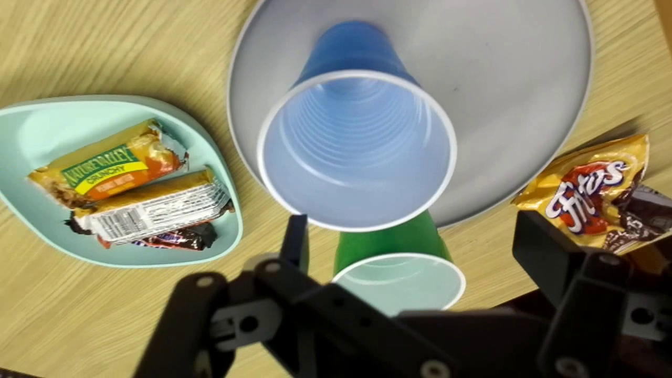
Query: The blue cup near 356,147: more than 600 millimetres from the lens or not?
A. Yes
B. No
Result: B
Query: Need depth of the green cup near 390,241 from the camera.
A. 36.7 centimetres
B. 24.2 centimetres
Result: B
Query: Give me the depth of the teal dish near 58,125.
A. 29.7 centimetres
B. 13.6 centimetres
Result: A
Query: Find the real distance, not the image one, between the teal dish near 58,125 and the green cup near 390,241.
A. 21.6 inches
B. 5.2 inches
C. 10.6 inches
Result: C
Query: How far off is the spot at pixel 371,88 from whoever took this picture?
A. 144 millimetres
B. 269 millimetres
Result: B
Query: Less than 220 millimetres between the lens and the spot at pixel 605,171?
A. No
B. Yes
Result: A
